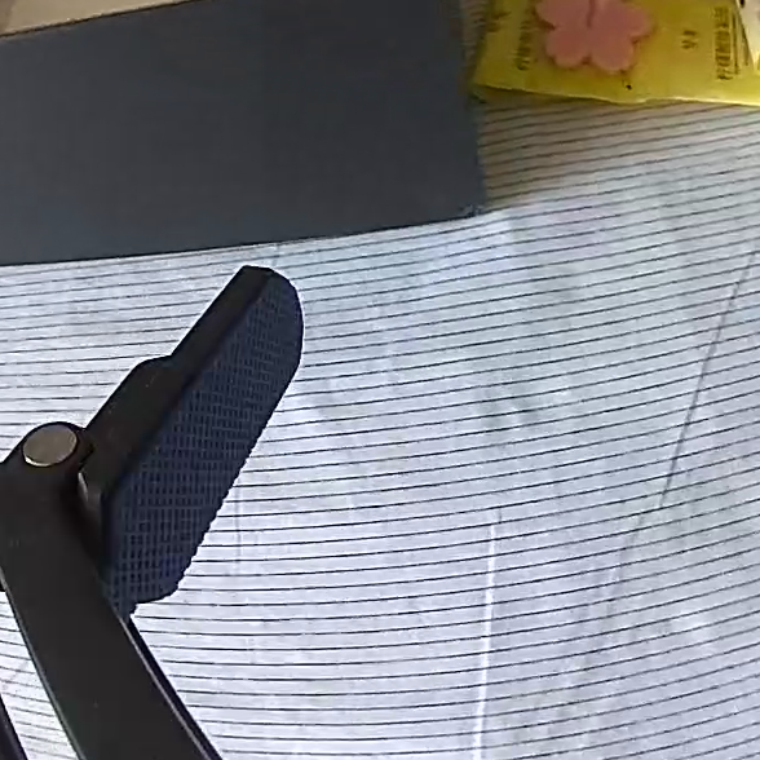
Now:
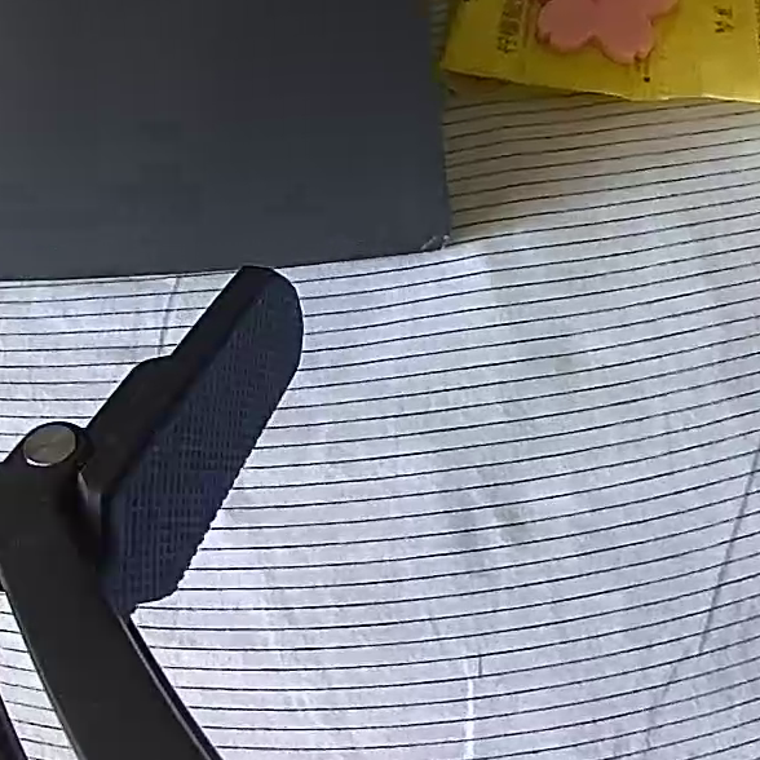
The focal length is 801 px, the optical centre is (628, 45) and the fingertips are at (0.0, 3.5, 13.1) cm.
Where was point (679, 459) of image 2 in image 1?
[648, 364]
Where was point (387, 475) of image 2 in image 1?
[436, 376]
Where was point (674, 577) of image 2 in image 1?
[642, 449]
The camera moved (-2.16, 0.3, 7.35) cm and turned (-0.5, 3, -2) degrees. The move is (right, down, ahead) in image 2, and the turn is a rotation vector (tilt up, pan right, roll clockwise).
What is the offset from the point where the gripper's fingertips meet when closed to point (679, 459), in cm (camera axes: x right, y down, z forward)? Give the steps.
Same point in image 1: (648, 364)
Lens distortion: too large to triangulate
Estimated depth ≈ 16.9 cm
Right of the camera ≈ 1.2 cm
Down from the camera ≈ 9.7 cm
From the fingertips = (right, down, depth) - fingertips = (1.2, 9.7, 16.9) - (0.0, 3.5, 13.1) = (1.2, 6.2, 3.8) cm
Between the fingers? no
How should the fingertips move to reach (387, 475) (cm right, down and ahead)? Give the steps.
Same point in image 1: (436, 376)
Lens distortion: too large to triangulate
Estimated depth ≈ 15.8 cm
Right of the camera ≈ -5.5 cm
Down from the camera ≈ 9.8 cm
From the fingertips = (right, down, depth) - fingertips = (-5.5, 9.8, 15.8) - (0.0, 3.5, 13.1) = (-5.5, 6.3, 2.7) cm
Between the fingers? no
